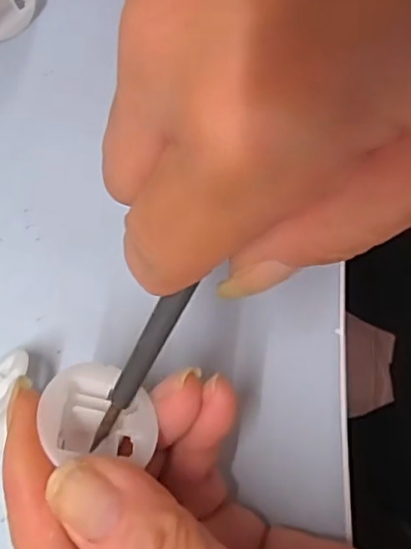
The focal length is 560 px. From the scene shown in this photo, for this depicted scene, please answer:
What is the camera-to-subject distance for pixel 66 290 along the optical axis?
221mm

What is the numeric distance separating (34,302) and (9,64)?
10.8 centimetres

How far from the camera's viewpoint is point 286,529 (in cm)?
20.3

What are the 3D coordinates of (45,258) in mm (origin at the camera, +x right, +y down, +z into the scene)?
(-64, -7, 222)

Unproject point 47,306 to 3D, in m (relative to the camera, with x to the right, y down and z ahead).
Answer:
(-0.062, 0.012, 0.219)

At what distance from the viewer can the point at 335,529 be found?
21.3 centimetres

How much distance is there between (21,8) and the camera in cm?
23.0

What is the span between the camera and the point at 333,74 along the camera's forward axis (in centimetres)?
7.8

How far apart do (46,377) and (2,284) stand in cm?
3.9

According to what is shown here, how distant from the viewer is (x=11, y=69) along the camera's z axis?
233 mm

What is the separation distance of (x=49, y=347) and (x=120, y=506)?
0.081 meters

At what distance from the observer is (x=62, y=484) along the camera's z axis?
0.145 metres

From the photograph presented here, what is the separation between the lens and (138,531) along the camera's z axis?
0.148 meters

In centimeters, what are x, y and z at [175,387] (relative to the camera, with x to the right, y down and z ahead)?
(-1.0, 3.0, 17.4)

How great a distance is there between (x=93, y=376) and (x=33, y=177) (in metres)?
0.095

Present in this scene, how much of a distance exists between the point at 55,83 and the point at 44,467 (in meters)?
0.156

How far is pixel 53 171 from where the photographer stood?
228 mm
